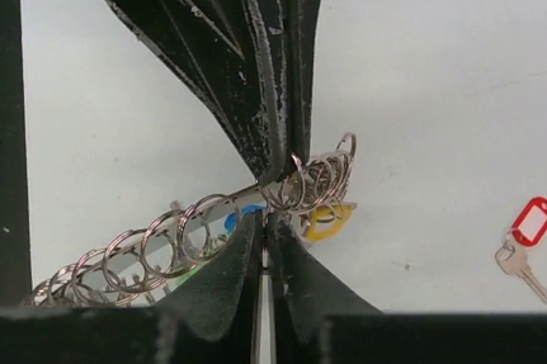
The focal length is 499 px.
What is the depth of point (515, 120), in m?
0.419
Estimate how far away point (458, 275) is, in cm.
35.9
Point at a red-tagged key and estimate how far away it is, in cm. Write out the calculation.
Location: (526, 231)
Opposite edges: (520, 212), (546, 230)
Apparent span = √((546 - 520)² + (230 - 212)²) = 32 px
Actual span ≈ 2.4 cm
Distance = focal length × actual span / apparent span = 499 × 2.4 / 32 = 37.4 cm
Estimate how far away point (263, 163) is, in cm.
14.5
